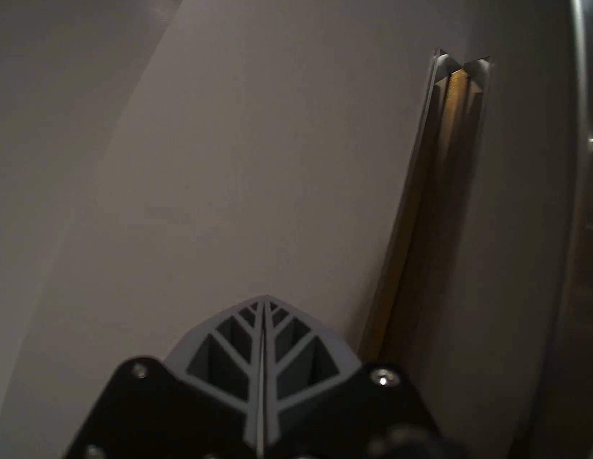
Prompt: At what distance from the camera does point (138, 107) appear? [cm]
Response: 26.3

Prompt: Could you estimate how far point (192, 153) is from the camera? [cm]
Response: 28.1

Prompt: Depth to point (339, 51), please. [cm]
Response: 35.2

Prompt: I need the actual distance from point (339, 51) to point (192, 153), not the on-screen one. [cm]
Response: 19.4

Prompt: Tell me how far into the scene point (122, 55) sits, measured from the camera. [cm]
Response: 50.2

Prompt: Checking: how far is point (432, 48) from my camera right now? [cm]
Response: 41.5

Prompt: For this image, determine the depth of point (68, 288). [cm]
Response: 23.7

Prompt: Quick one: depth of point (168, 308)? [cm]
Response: 26.9

